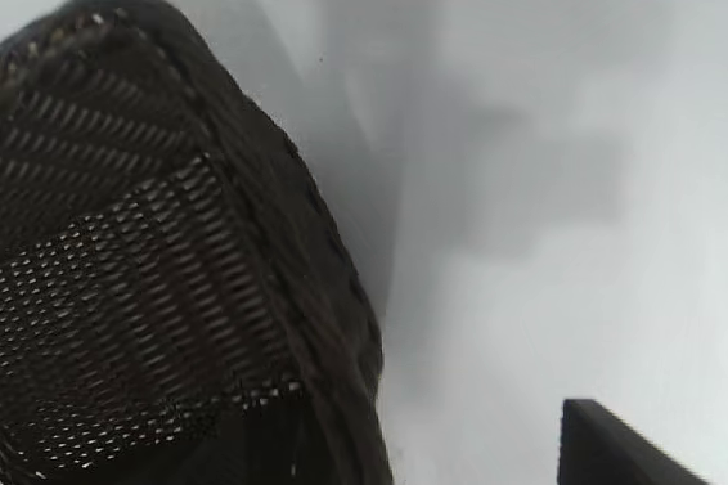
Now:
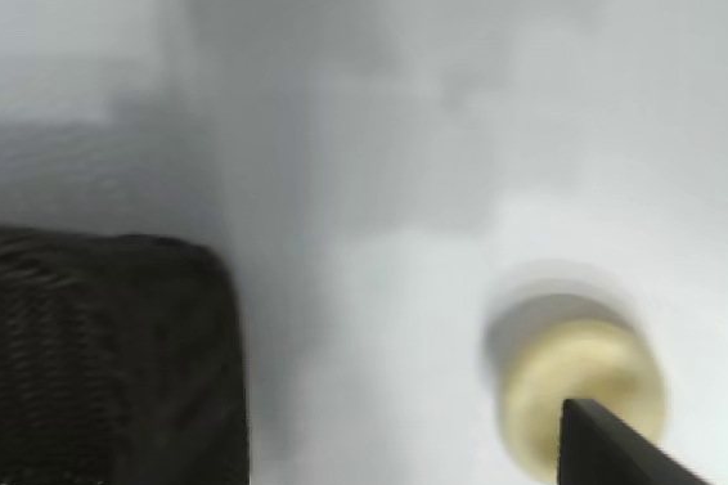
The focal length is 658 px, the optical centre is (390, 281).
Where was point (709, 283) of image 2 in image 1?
out of view
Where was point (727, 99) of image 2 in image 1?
out of view
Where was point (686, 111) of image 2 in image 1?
out of view
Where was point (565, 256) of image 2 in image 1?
out of view
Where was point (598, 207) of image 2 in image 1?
out of view
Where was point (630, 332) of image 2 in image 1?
out of view
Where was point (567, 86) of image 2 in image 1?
out of view
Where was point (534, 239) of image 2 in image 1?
out of view
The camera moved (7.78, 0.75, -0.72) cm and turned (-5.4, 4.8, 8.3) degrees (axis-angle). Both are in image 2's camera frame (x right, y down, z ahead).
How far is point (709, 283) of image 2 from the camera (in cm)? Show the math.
In image 1: out of view, so can't triangulate
Depth by eye ≈ 24.2 cm
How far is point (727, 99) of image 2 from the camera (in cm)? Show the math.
In image 1: out of view, so can't triangulate
Depth by eye ≈ 23.2 cm
